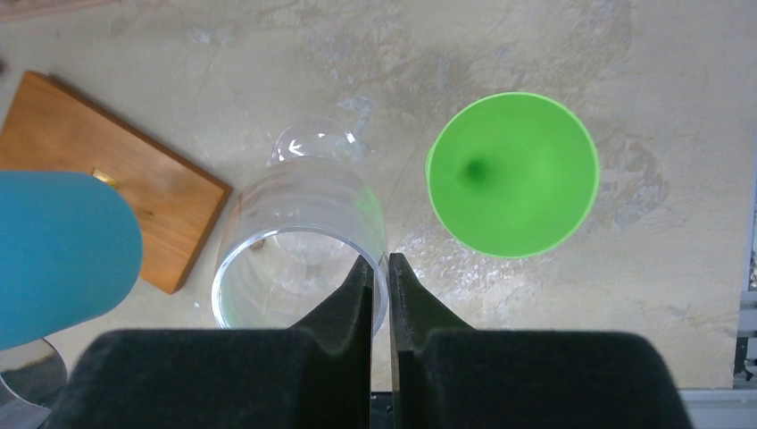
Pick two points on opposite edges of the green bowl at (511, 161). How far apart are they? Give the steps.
Real size ≈ 8.2 cm
Opposite edges: (497, 95), (529, 254)
Apparent size = √((529 − 497)² + (254 − 95)²) = 162 px
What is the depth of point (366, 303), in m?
0.097
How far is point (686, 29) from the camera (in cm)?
32.6
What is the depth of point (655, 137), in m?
0.341
